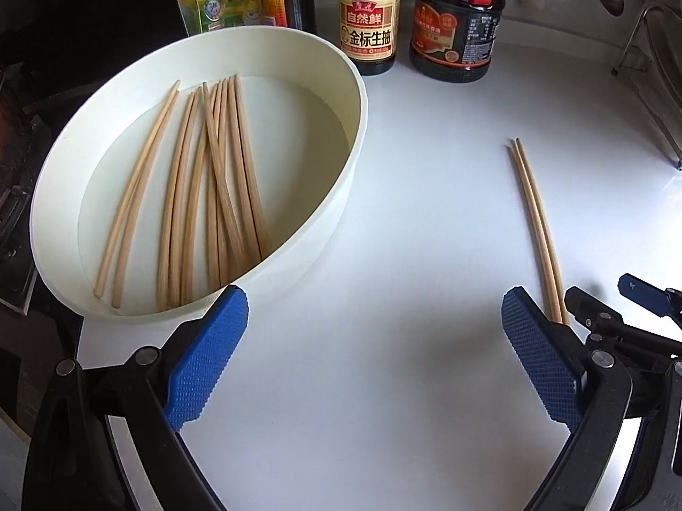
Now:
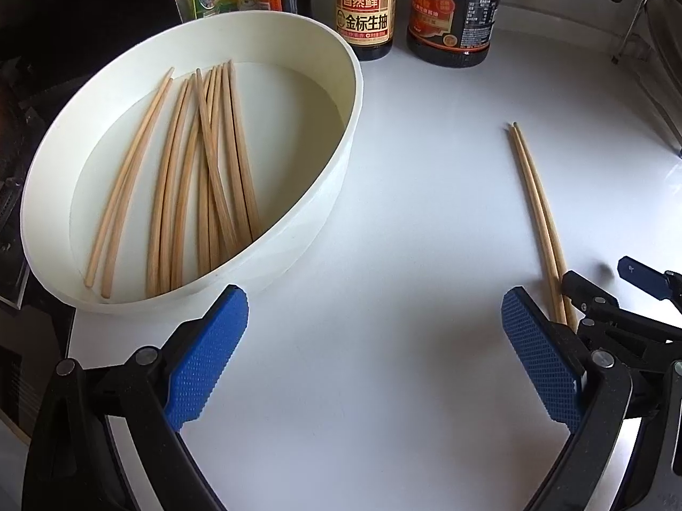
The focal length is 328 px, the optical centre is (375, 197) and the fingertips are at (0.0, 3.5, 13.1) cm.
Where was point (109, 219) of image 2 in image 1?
[118, 230]
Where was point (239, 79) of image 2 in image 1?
[245, 93]
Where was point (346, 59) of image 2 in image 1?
[349, 75]
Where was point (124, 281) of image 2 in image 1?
[134, 291]
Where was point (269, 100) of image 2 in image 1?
[274, 115]
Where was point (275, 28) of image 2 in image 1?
[280, 43]
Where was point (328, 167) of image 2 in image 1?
[336, 186]
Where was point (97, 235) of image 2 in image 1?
[106, 245]
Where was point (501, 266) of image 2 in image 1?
[501, 281]
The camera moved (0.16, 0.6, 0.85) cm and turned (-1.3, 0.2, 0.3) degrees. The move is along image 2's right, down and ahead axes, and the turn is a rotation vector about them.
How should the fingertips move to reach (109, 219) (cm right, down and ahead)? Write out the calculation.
Match in image 1: (118, 230)
Lens distortion: too large to triangulate
Estimated depth ≈ 19.3 cm
Right of the camera ≈ -20.8 cm
Down from the camera ≈ 1.7 cm
From the fingertips = (right, down, depth) - fingertips = (-20.8, 1.7, 19.3) - (0.0, 3.5, 13.1) = (-20.8, -1.8, 6.2) cm
Between the fingers? no
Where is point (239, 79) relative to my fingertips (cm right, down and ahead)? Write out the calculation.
Match in image 1: (245, 93)
Lens distortion: too large to triangulate
Estimated depth ≈ 28.7 cm
Right of the camera ≈ -13.4 cm
Down from the camera ≈ -11.6 cm
From the fingertips = (right, down, depth) - fingertips = (-13.4, -11.6, 28.7) - (0.0, 3.5, 13.1) = (-13.4, -15.1, 15.6) cm
Between the fingers? no
